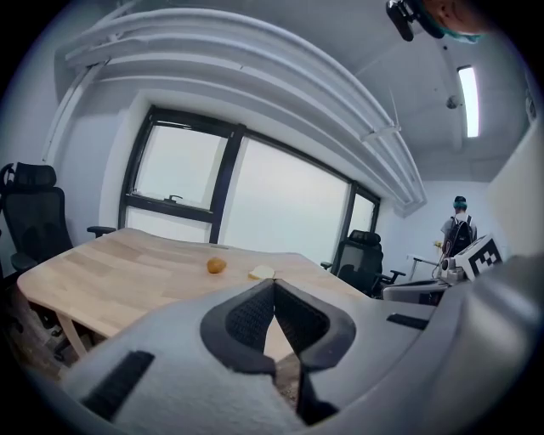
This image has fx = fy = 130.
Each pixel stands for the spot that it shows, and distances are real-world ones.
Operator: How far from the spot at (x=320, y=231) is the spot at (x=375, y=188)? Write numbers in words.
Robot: One hundred seventeen centimetres
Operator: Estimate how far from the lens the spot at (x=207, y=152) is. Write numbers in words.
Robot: One hundred four centimetres
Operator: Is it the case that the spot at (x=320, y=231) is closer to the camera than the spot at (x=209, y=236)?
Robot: No
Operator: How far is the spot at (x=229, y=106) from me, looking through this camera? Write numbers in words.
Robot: Eighty centimetres
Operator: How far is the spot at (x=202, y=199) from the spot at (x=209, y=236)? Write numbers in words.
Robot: Thirty-five centimetres
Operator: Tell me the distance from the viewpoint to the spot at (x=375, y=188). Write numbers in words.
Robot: One hundred sixty-six centimetres
